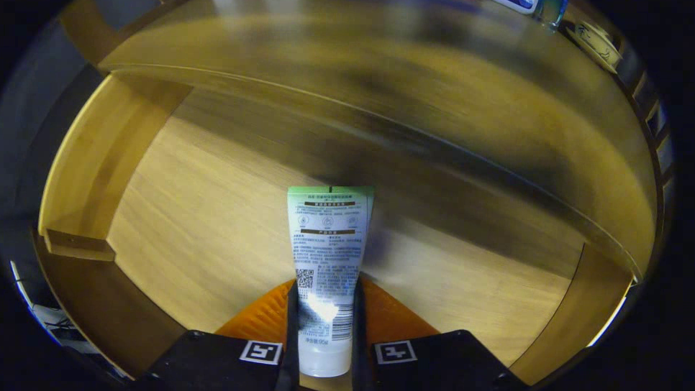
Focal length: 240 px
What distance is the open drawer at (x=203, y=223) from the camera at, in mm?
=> 170 mm
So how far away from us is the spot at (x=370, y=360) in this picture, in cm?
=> 5.8 cm
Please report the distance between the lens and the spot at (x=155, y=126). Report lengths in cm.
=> 17.7 cm
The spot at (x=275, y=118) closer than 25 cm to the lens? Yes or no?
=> Yes
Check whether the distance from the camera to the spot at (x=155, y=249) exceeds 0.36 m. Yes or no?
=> No
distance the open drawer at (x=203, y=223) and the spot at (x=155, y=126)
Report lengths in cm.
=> 13.8 cm
